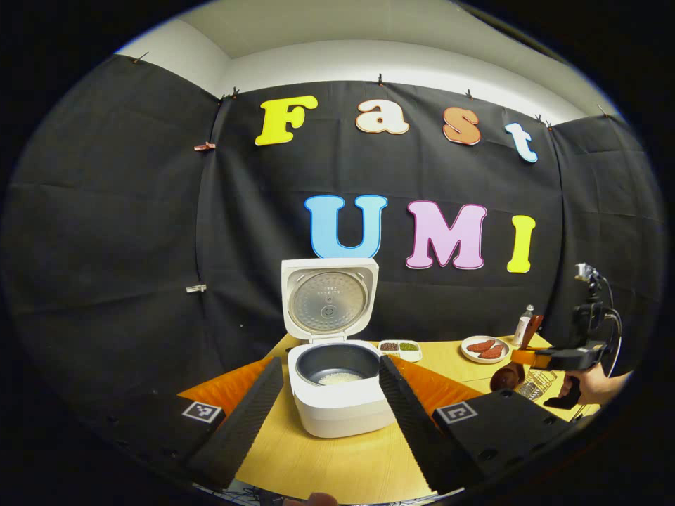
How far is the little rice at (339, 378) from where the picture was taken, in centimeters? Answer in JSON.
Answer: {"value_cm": 51.5}
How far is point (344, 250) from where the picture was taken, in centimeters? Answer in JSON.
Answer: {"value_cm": 89.9}
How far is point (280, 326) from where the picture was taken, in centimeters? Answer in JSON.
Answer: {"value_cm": 94.8}
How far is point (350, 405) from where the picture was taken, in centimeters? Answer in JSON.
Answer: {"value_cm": 28.2}
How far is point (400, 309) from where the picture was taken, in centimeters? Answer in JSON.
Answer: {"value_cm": 87.2}
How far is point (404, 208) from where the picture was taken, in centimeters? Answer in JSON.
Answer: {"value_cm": 85.6}
